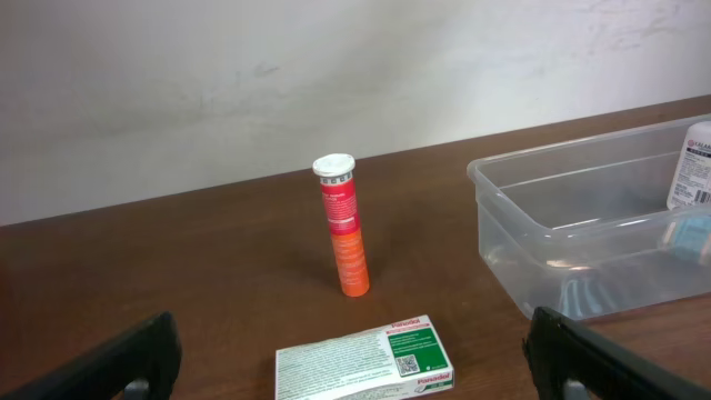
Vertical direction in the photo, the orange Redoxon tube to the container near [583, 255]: down.
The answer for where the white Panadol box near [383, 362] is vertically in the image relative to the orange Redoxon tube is down.
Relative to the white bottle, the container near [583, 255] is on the left in the image.
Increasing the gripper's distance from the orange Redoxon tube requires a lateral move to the right.
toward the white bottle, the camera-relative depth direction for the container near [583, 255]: farther
